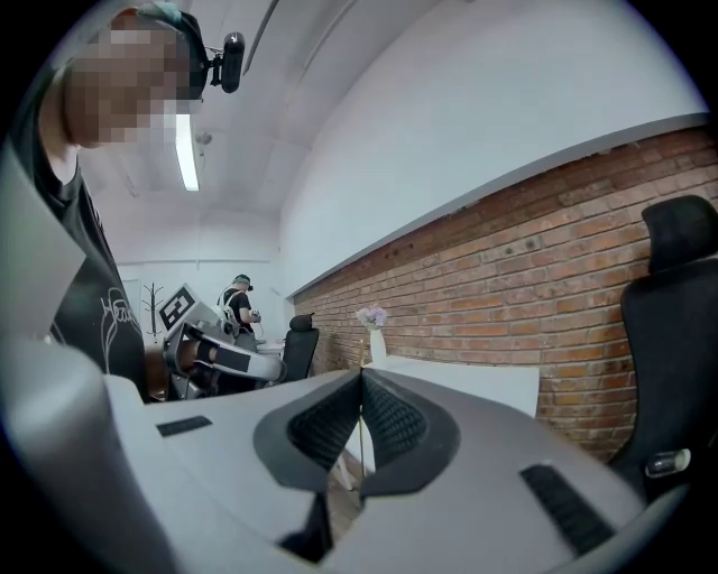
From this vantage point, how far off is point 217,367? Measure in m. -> 0.150 m.
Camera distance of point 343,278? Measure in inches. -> 58.2 in.
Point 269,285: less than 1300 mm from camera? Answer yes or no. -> No.
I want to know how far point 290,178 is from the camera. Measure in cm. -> 223.9 cm.
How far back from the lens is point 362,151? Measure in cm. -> 98.1 cm.
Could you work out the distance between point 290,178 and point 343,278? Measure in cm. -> 198.2 cm.
